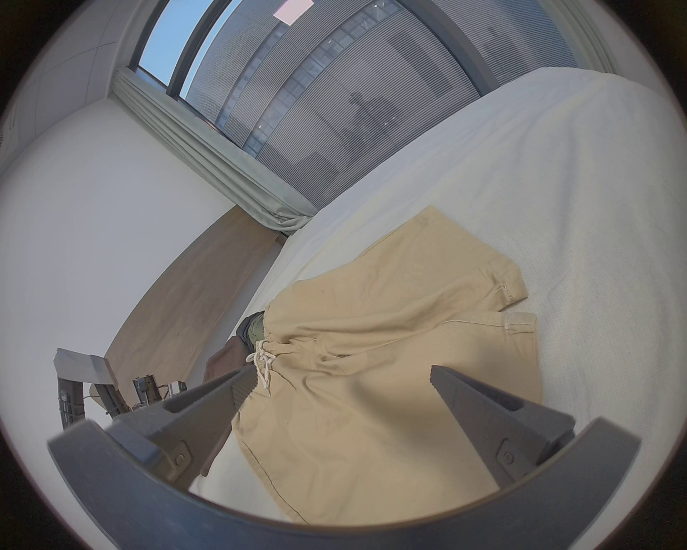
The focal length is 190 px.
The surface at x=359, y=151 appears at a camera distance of 996 mm.
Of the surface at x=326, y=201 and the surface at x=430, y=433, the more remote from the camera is the surface at x=326, y=201.
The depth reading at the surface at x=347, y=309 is 253 mm.
